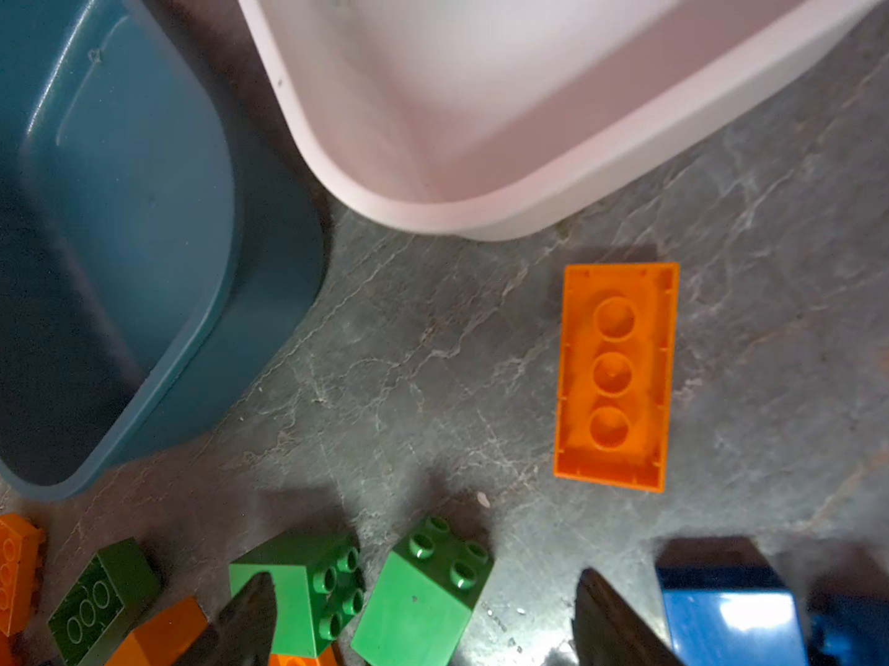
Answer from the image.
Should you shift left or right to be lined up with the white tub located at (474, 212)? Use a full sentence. Measured against the claw, the white tub located at (474, 212) lies right.
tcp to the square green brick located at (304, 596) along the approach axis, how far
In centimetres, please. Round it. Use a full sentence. Projected onto the approach axis, the distance from the fingertips to the square green brick located at (304, 596) comes to 4 centimetres.
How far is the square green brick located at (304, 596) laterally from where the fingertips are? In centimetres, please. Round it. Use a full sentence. The TCP must translate sideways to align with the square green brick located at (304, 596), by 4 centimetres to the left.
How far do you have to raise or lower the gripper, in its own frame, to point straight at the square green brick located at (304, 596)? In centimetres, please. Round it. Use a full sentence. In the end effector's frame, the vertical correction needed to align with the square green brick located at (304, 596) is 6 centimetres down.
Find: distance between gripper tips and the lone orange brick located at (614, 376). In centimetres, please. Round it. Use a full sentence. Right now, the lone orange brick located at (614, 376) is 9 centimetres from the gripper tips.
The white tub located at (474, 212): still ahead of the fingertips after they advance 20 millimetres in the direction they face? yes
